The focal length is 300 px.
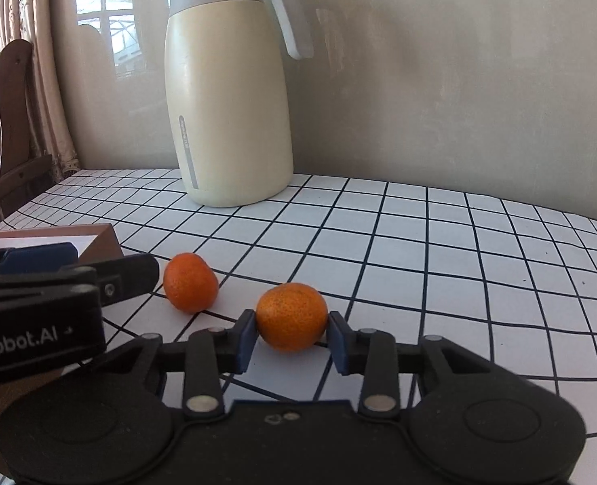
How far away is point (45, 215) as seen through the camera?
1.226ft

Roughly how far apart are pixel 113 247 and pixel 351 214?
0.722 ft

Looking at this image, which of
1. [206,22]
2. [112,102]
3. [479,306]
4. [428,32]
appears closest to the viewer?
[479,306]

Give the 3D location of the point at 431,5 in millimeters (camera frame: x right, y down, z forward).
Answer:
(153, -272, 240)

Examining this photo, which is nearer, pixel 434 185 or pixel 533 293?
pixel 533 293

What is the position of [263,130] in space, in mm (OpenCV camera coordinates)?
(-34, -112, 288)

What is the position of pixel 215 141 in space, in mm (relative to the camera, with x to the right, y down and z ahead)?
(-81, -99, 277)

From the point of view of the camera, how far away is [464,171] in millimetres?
333

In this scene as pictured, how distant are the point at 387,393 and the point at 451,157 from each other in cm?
34.9

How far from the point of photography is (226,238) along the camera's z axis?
0.273 m

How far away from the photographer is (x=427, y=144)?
0.336 m

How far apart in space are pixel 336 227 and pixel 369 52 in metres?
0.221

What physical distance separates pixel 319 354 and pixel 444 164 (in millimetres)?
295

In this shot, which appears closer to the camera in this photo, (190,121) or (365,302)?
(365,302)

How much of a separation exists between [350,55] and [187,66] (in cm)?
19.2

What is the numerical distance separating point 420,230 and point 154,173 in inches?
16.51

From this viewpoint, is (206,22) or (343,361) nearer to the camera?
(343,361)

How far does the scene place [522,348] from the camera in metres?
0.142

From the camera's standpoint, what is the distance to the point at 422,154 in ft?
1.134

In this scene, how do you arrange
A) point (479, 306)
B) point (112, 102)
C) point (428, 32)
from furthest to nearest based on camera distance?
point (112, 102), point (428, 32), point (479, 306)

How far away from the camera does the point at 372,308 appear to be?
18.9cm

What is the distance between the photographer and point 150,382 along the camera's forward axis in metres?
0.066

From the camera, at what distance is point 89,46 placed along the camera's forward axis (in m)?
0.423
